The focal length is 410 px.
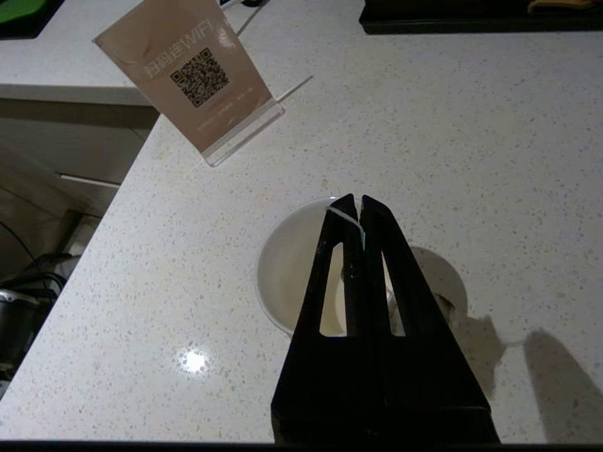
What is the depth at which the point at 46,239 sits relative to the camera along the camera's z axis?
1597mm

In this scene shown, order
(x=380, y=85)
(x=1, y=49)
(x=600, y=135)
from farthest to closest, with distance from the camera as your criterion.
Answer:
1. (x=1, y=49)
2. (x=380, y=85)
3. (x=600, y=135)

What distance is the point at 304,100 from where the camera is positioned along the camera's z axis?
0.437m

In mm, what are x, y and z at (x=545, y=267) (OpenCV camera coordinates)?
(174, 29, 281)

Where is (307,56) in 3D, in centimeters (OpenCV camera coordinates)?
(0.8, -19.2, 46.6)

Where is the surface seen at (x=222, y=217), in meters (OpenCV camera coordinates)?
(-0.077, -0.008, 0.406)

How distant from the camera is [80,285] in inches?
17.10

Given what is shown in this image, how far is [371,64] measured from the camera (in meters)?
0.427

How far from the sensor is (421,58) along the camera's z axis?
16.05 inches

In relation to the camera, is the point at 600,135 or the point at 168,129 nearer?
the point at 600,135

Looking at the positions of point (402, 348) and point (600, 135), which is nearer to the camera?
point (402, 348)

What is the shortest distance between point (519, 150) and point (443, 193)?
71mm

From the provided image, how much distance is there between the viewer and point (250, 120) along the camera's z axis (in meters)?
0.445

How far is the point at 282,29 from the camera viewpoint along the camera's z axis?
0.503 meters

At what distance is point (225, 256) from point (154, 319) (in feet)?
0.282

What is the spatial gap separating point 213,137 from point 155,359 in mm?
226

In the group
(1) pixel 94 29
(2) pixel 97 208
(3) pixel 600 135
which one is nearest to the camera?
(3) pixel 600 135

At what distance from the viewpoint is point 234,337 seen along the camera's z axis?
34.5 centimetres

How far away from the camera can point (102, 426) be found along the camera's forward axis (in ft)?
1.154

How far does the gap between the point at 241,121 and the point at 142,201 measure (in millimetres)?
139

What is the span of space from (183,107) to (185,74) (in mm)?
33

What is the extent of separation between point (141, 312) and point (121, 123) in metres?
0.468

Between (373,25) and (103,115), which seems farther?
(103,115)
